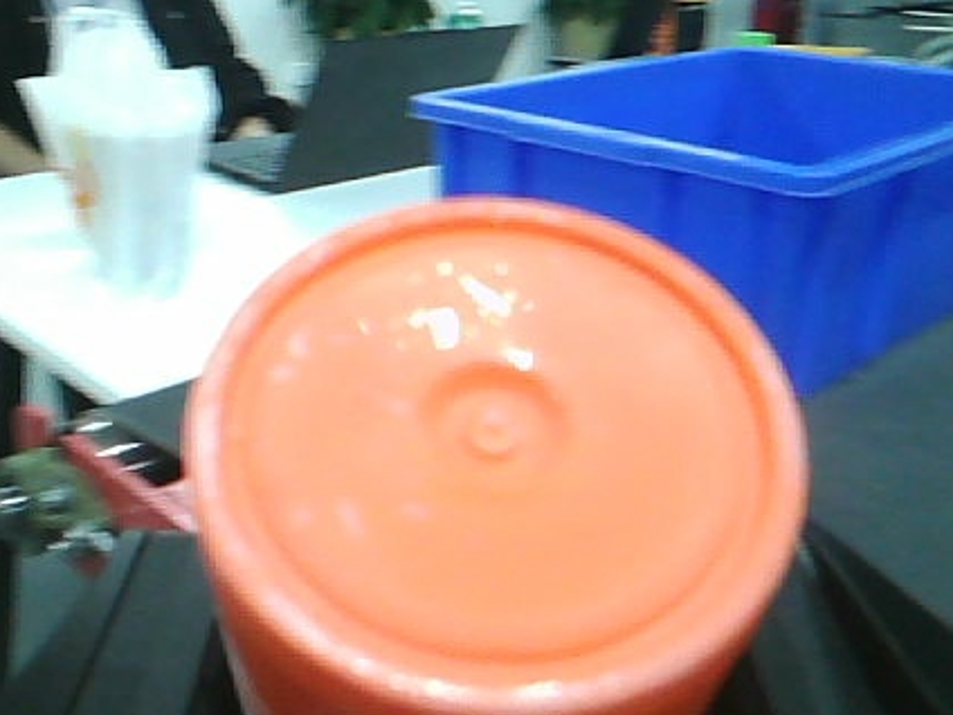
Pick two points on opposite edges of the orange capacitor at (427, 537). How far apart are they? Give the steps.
Real size ≈ 4.4 cm
Edges: (186, 447), (737, 653)
Size in pixels = √((737 - 186)² + (653 - 447)²) = 588 px
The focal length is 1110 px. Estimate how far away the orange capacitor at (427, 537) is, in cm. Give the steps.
Depth = focal length × real size / size in pixels = 1110 × 4.4 / 588 = 8.3 cm
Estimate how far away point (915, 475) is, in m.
0.684
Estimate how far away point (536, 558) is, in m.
0.080
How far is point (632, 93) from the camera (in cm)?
103.6
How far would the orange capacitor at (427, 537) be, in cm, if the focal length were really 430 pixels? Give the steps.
Depth = focal length × real size / size in pixels = 430 × 4.4 / 588 = 3.2 cm
